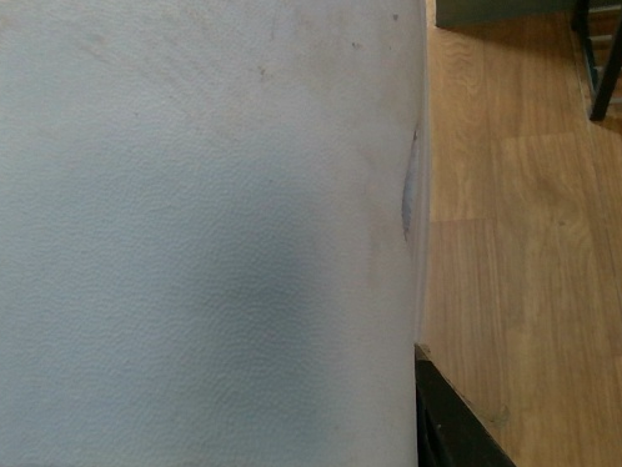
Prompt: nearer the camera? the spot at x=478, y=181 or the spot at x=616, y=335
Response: the spot at x=616, y=335

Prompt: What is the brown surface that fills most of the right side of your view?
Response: Wood-look flooring

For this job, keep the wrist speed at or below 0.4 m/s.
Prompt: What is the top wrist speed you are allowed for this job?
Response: Your wrist may move at no more than 0.4 m/s.

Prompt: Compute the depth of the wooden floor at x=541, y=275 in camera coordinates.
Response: approximately 56.0 centimetres

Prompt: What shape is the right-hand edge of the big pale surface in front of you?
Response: It is a rounded edge that runs roughly straight from top to bottom.

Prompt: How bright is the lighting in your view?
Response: Rather dim

